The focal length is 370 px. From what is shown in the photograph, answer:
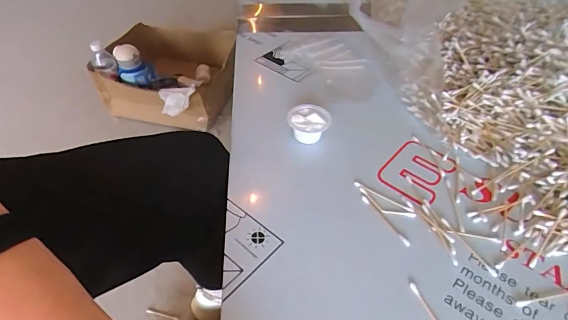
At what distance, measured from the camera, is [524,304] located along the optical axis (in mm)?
332

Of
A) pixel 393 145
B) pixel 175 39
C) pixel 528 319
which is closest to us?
pixel 528 319

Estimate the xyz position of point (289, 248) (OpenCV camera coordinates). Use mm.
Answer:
(6, 89, 371)

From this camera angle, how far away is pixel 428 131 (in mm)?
485

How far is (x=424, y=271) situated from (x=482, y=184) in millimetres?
144

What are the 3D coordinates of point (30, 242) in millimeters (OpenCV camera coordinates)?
(-158, 51, 230)

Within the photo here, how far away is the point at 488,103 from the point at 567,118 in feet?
0.267

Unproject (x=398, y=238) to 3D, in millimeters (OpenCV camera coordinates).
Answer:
(116, 80, 377)

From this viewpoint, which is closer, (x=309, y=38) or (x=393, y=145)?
(x=393, y=145)

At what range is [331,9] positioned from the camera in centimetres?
74.5

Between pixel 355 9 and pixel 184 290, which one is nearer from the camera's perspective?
pixel 355 9

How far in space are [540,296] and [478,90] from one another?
0.250 metres

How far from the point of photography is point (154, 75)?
1142 millimetres

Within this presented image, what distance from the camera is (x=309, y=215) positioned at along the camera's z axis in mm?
402

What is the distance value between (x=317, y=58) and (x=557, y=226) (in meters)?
0.399

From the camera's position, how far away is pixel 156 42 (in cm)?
134.1

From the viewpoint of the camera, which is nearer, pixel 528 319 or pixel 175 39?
pixel 528 319

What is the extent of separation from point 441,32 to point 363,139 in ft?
0.882

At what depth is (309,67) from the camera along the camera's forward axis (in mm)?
598

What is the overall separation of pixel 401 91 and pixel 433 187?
180 mm

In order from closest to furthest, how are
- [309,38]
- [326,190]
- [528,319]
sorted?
1. [528,319]
2. [326,190]
3. [309,38]

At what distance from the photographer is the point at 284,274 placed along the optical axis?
1.161 feet

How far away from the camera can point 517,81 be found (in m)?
0.456
